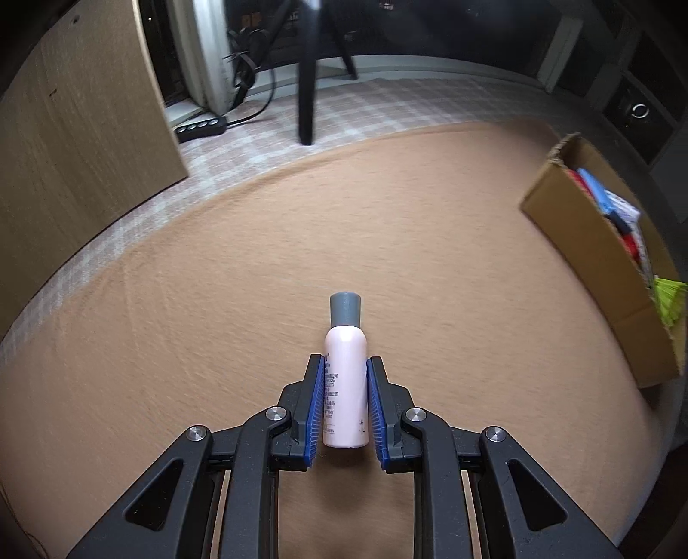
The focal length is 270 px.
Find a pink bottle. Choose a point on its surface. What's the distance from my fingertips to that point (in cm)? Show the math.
Where the fingertips would meet: at (345, 362), depth ≈ 13.1 cm
Pink bottle: at (345, 414), depth ≈ 10.6 cm
Forward = object depth - fingertip depth = 10.6 - 13.1 = -2.5 cm
Right of the fingertips ≈ 0.0 cm
Down from the fingertips ≈ 1.7 cm
Straight-line distance = sqrt(forward^2 + right^2 + down^2) = sqrt((-2.5)^2 + 0.0^2 + 1.7^2) = 3.0 cm
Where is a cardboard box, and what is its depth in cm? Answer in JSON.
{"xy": [557, 204], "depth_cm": 15.4}
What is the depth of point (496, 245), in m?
0.18
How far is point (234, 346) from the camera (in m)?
0.14
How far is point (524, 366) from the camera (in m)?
0.14
